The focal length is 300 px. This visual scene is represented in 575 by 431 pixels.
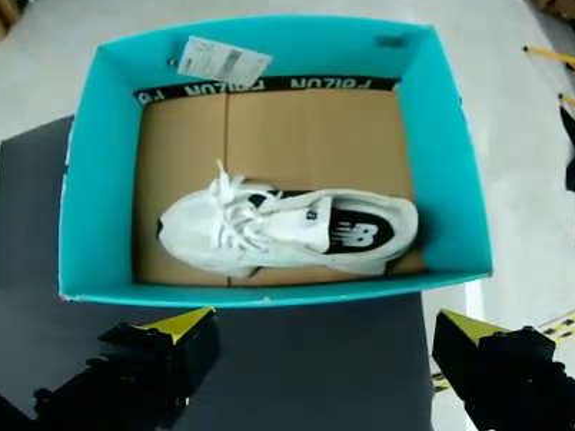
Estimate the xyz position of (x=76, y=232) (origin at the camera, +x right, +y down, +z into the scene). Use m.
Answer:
(-0.219, 0.019, 0.257)

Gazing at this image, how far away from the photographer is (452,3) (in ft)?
4.62

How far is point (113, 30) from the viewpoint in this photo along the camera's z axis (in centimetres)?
143.0

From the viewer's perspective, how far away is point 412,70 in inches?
13.47

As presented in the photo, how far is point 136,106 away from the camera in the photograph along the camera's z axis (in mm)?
392

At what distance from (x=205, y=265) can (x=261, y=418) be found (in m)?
0.22

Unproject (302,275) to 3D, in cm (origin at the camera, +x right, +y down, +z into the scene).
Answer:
(1.8, 7.4, 37.0)

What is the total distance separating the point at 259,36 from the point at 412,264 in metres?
0.33

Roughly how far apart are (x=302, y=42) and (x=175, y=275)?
12.88 inches

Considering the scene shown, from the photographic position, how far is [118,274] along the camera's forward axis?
334 mm

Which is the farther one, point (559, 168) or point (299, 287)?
point (559, 168)

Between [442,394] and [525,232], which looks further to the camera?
[525,232]

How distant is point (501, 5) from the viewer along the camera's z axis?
142.5 centimetres

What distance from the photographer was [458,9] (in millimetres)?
1400

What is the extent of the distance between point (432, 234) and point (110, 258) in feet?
1.28

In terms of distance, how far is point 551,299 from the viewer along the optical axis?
106.3cm

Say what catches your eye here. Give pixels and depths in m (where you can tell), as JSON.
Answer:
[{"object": "white paper tag", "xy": [225, 57], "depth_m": 0.334}, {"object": "open teal cardboard shoebox", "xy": [282, 287]}]

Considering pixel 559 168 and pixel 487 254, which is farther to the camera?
pixel 559 168
